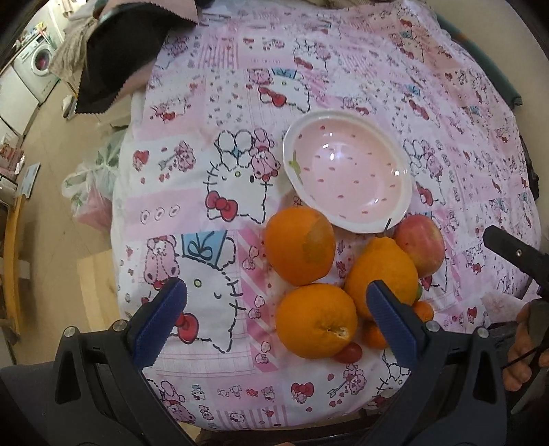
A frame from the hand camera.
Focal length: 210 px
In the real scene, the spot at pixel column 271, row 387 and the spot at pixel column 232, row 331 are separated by 0.083 m, point to point.
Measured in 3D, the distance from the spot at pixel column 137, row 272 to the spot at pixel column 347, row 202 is 0.279 m.
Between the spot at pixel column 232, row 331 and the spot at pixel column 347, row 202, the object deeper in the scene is the spot at pixel column 347, row 202.
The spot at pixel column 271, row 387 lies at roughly 0.184 m from the camera.
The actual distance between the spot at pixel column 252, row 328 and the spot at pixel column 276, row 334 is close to 0.027 m.
